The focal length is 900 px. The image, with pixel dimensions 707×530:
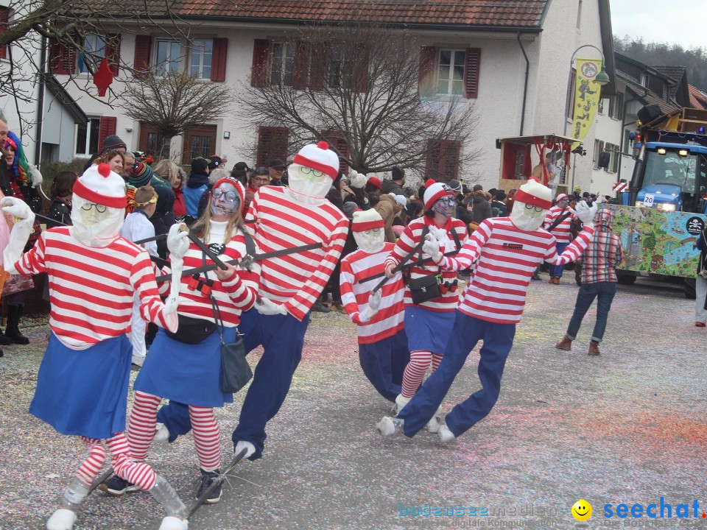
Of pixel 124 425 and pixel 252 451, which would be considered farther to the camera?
pixel 252 451

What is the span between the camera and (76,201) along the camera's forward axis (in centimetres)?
439

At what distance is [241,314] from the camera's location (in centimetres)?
537

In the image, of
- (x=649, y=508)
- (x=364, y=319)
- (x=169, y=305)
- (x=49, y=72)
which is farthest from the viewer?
(x=49, y=72)

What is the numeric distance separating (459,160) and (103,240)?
22.9 metres

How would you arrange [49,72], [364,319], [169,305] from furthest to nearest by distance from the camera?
[49,72] > [364,319] > [169,305]

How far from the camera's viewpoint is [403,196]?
1327cm

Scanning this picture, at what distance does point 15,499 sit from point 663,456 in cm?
436

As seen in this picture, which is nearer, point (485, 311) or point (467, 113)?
point (485, 311)

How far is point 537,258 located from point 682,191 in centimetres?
1513

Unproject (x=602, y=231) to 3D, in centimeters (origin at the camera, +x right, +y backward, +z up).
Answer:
(309, -1116, 42)

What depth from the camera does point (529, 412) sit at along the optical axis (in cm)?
756

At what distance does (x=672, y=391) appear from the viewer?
8.90 metres

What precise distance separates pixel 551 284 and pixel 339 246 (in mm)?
14390

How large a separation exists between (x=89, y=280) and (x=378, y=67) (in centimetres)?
2099

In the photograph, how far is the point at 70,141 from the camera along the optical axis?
1078 inches

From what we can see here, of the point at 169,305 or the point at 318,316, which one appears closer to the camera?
the point at 169,305

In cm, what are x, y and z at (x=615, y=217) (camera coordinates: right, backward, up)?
(526, -1805, 95)

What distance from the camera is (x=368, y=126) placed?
2485 centimetres

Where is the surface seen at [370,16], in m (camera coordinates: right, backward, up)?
(0.49, -26.44, 7.33)

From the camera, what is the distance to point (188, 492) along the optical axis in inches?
194

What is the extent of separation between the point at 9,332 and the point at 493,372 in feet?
16.3

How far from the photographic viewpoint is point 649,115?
69.4 feet
